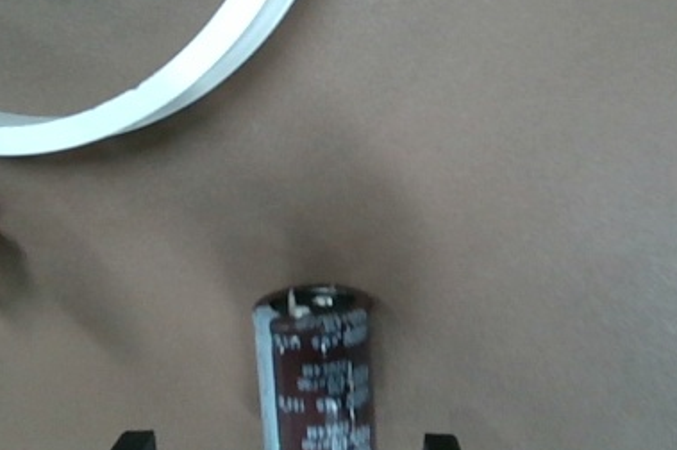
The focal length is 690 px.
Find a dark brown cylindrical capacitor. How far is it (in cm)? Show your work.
Location: (311, 327)
Edges: (262, 392), (372, 388)
Size in the image = sqrt((372 - 262)^2 + (392 - 388)^2) = 110 px
Physical size: about 2.8 cm
Distance = focal length * physical size / size in the image = 690 * 2.8 / 110 = 17.6 cm
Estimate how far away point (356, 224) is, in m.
0.184
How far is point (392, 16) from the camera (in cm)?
17.0
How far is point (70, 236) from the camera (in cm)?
19.5
